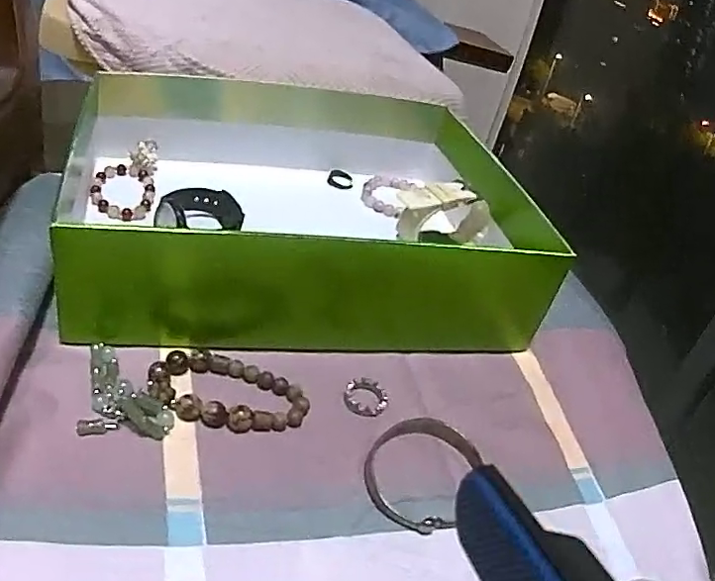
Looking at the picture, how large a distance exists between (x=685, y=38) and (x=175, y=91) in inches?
35.72

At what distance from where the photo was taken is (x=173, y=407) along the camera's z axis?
26.4 centimetres

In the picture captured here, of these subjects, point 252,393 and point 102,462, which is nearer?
point 102,462

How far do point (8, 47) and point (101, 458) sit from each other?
0.798 feet

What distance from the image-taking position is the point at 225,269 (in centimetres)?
27.2

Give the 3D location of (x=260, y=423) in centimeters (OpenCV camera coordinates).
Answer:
(-4.3, 6.0, 27.0)

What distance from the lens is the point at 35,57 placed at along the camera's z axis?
319 mm

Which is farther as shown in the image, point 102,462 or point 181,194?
point 181,194

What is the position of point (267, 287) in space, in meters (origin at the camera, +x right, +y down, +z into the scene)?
(-0.042, -0.001, 0.285)

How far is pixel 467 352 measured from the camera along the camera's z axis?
35.6cm

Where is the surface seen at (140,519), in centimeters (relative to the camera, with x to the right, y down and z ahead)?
(-8.3, 9.2, 21.9)

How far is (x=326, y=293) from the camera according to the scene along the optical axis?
0.297m

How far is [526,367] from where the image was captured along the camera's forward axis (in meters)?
0.360

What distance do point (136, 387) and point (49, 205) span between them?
0.439 feet

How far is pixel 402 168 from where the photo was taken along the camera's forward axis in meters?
0.493

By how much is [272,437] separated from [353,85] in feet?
1.012

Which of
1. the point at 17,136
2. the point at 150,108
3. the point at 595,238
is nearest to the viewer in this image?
the point at 17,136

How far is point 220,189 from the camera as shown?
42.4 cm

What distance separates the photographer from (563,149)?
1214mm

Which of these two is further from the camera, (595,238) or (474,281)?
(595,238)

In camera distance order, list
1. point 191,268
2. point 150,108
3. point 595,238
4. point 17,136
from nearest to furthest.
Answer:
1. point 191,268
2. point 17,136
3. point 150,108
4. point 595,238

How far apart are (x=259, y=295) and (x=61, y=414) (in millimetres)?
108

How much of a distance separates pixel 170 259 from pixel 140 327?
0.044 m
